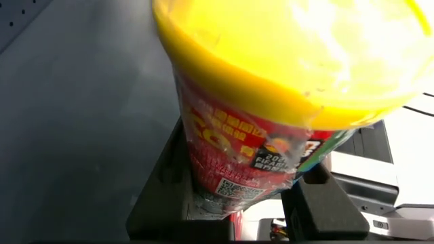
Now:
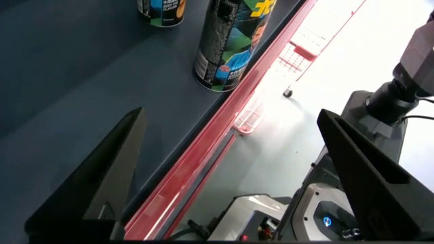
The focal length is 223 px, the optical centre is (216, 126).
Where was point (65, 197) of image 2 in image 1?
on the gripper
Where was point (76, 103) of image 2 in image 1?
out of view
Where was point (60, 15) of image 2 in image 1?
out of view
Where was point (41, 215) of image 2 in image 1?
on the gripper
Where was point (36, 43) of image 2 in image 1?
out of view
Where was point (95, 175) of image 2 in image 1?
on the gripper
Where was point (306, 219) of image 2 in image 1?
out of view
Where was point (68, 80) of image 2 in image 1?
out of view
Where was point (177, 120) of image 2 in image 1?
out of view
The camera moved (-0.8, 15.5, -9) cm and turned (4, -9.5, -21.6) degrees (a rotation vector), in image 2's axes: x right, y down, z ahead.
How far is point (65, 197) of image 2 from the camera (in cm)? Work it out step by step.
Match in image 1: it moves with the camera, so can't triangulate
Depth by eye ≈ 7.2 cm
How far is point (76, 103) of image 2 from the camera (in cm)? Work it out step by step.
Match in image 1: out of view, so can't triangulate
Depth by eye ≈ 24.5 cm
